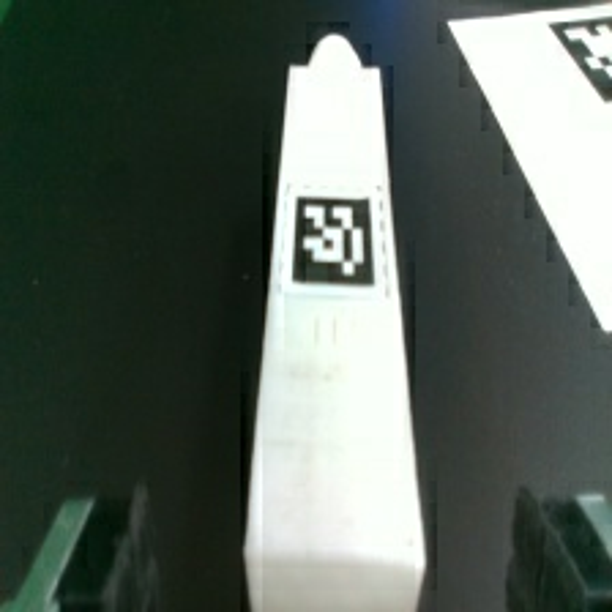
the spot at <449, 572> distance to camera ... 10.1 centimeters.
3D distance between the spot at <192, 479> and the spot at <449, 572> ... 6.5 centimeters.
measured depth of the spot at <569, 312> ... 13.7 centimeters.
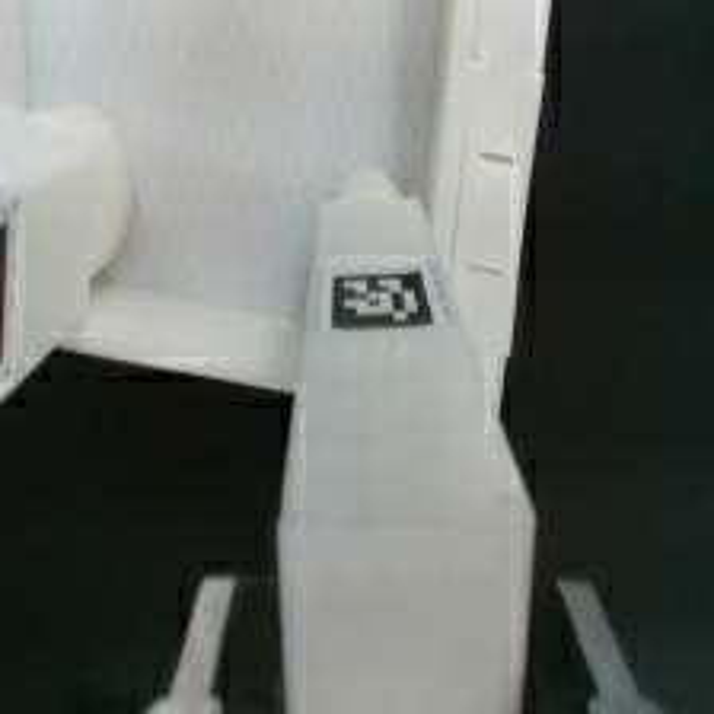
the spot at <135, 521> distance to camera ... 20.9 centimeters.
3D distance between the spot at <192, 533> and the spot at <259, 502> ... 3.0 centimeters.
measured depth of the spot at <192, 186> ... 18.3 centimeters.
